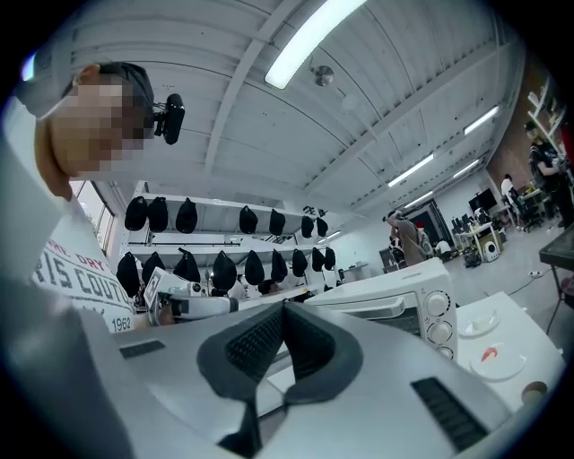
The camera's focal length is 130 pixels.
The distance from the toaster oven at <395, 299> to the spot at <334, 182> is 3.02 m.
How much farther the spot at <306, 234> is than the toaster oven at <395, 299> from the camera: 1.31 m.
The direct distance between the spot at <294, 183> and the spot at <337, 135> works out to 1.20 m.
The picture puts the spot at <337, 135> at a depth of 1.75 m.
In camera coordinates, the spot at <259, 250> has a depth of 1.10 m.
